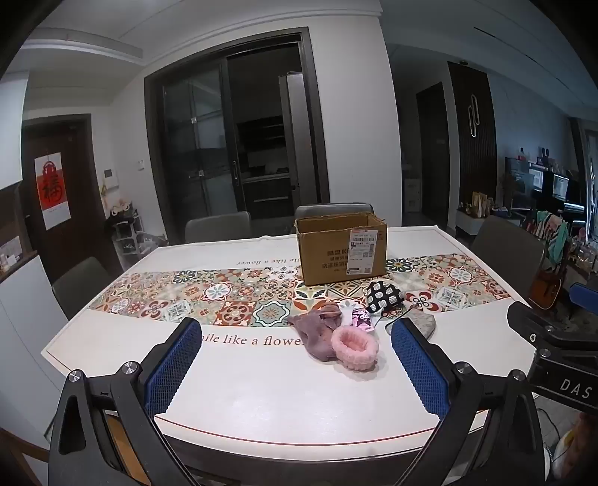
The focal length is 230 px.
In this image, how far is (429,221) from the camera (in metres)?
3.08

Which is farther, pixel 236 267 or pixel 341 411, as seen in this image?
pixel 236 267

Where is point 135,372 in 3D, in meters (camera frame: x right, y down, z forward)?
(-0.061, 0.045, 0.063)

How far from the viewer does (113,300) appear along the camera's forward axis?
0.62 m

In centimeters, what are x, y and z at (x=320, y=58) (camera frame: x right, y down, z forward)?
(17.6, -145.5, 124.3)

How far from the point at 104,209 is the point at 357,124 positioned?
2.39m

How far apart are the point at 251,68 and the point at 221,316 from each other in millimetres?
3190

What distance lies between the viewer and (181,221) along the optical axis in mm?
2037

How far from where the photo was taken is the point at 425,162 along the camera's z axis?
3.06 m

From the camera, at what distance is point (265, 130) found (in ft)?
11.11

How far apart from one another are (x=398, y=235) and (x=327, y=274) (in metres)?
0.44

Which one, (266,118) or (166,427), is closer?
(166,427)

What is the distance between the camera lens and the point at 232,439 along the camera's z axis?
0.802 feet

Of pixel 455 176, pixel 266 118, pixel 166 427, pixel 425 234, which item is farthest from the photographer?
pixel 266 118

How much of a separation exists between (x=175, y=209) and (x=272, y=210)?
6.285 ft

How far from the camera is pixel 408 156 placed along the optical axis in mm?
3397

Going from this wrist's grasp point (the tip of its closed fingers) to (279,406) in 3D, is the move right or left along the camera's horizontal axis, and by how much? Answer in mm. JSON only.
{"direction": "left", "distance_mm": 27}

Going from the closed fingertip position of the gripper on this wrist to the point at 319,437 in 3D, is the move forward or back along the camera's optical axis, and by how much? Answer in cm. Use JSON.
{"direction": "forward", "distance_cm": 11.4}

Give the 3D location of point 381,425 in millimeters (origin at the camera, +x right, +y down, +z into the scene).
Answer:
(121, 244, 243)

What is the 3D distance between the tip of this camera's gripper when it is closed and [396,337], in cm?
5.8

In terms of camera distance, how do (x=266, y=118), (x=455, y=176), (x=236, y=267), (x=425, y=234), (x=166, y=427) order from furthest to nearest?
(x=266, y=118) → (x=455, y=176) → (x=425, y=234) → (x=236, y=267) → (x=166, y=427)

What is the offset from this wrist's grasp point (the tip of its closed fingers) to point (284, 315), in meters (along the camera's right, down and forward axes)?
(-0.026, 0.105, 0.380)

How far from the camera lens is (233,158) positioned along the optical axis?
172.5 centimetres

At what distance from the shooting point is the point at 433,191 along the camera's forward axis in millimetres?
2961

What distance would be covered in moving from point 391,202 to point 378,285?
4.531 feet

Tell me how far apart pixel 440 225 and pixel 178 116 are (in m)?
3.48
